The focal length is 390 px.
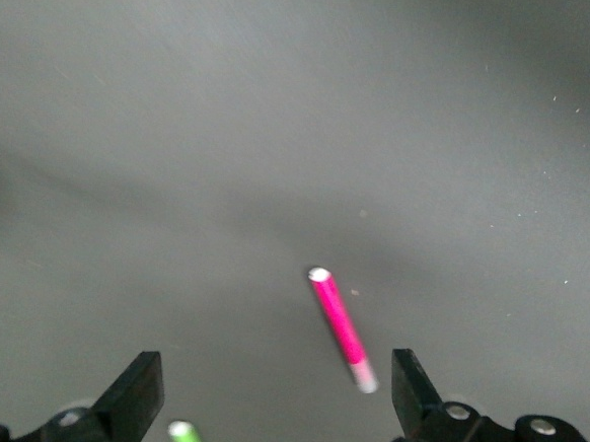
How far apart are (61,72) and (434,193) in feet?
0.993

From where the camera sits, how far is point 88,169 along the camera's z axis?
31.2 centimetres

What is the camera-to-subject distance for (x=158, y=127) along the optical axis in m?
0.305

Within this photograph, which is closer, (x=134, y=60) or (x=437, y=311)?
(x=134, y=60)

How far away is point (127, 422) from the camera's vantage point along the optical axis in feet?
0.399

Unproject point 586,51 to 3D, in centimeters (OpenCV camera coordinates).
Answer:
(22.5, -13.1, 29.9)

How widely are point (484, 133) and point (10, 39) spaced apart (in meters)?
0.361

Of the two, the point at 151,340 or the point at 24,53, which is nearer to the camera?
the point at 24,53

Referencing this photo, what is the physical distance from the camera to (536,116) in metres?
0.310

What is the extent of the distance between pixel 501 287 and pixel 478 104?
6.43 inches

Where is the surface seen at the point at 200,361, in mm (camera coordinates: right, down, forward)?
(-87, 130, 361)

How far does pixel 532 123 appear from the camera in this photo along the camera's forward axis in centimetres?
31.2

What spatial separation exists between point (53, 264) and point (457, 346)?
1.207 feet

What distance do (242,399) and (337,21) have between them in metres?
0.339

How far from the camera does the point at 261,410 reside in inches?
14.85

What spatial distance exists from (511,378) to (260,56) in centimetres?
37.5

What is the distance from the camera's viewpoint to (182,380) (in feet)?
1.199

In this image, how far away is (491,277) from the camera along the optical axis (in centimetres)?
34.7

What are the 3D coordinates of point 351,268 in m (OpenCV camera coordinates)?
(0.049, 0.041, 0.341)

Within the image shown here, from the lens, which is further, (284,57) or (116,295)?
(116,295)

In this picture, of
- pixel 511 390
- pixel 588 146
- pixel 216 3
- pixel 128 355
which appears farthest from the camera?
pixel 511 390

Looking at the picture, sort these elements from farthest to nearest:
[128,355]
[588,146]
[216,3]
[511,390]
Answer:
[511,390]
[128,355]
[588,146]
[216,3]

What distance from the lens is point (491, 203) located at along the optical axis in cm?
32.9
